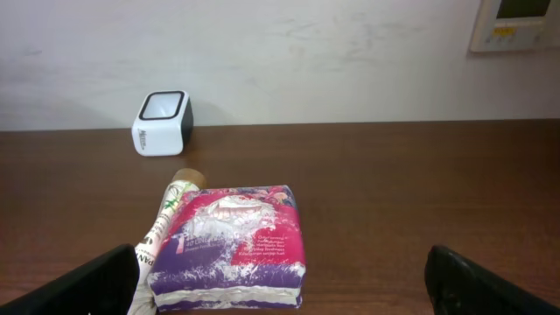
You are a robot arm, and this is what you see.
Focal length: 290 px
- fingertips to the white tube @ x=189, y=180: 11.3 in
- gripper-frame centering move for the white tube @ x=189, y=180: 4.5 in to the left, then 4.2 in down
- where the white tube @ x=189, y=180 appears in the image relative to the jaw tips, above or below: above
